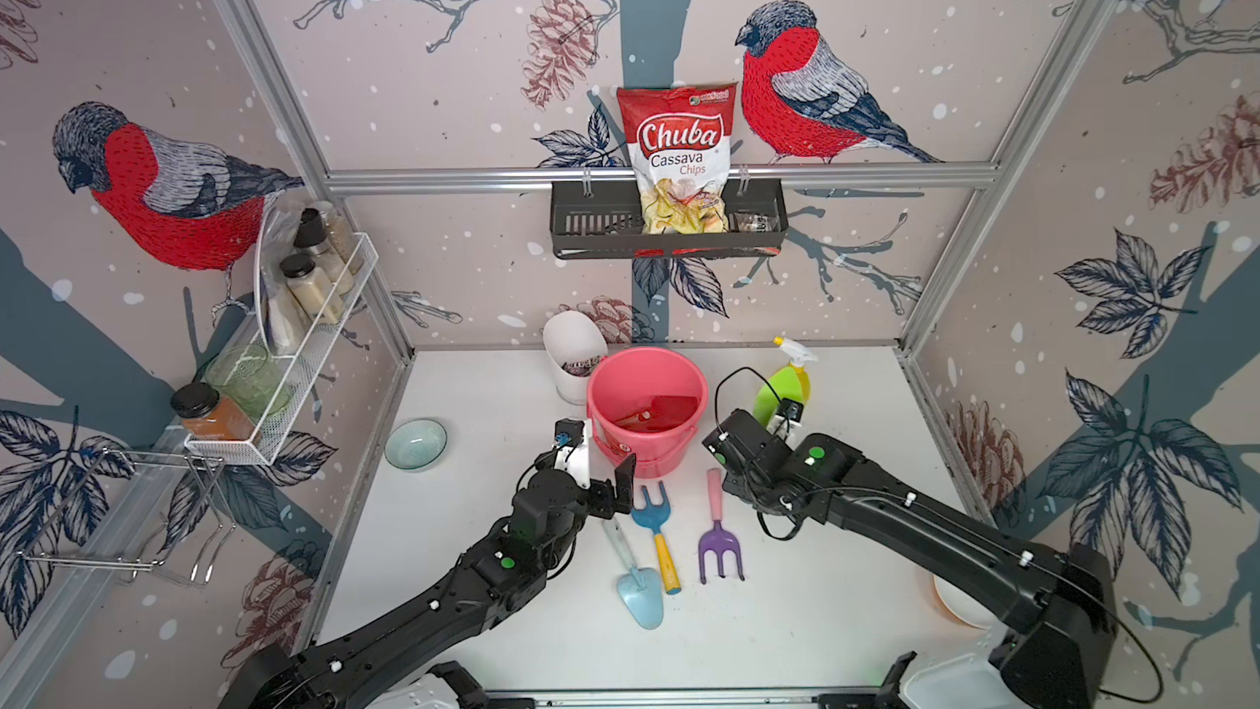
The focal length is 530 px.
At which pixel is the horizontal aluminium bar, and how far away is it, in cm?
(862, 178), 98.4 cm
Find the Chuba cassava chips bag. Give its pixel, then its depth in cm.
(679, 141), 81.8 cm
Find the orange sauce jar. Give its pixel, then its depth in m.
(223, 420), 0.623 m
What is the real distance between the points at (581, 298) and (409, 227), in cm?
37.6
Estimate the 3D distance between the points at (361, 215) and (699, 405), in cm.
73.5
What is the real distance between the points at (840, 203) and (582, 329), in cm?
56.4
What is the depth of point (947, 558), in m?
0.462
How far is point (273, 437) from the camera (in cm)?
69.2
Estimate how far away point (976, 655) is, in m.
0.528
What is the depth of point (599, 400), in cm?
92.5
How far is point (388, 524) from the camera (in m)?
0.968
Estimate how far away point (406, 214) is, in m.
1.032
